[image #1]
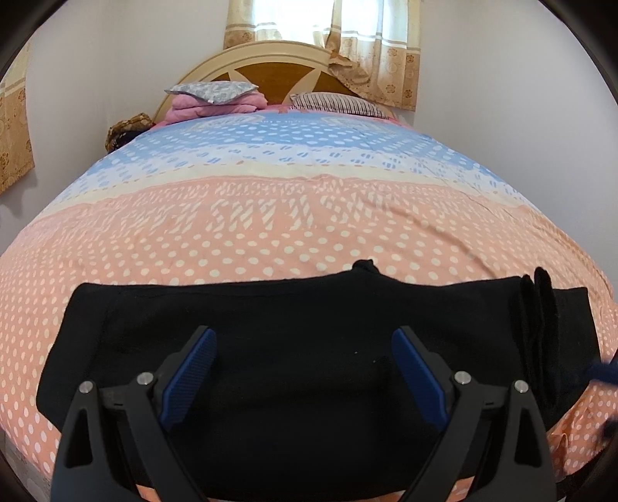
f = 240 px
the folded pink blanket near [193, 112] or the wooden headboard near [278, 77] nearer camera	the folded pink blanket
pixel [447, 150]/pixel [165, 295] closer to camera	pixel [165, 295]
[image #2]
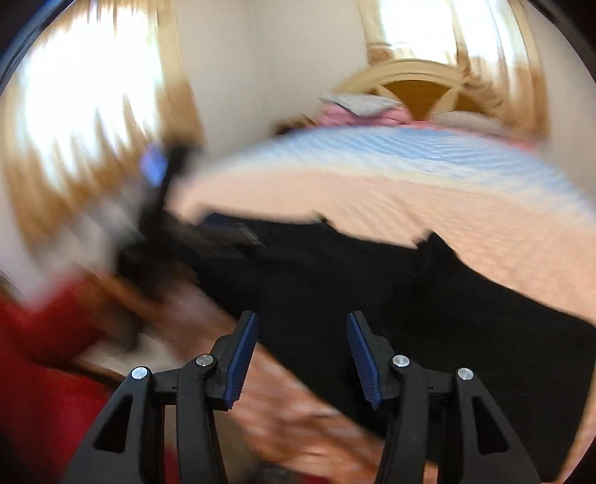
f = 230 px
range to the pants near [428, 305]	16cm
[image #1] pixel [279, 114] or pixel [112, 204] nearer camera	pixel [112, 204]
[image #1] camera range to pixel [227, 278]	20cm
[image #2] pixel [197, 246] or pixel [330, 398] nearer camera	pixel [330, 398]
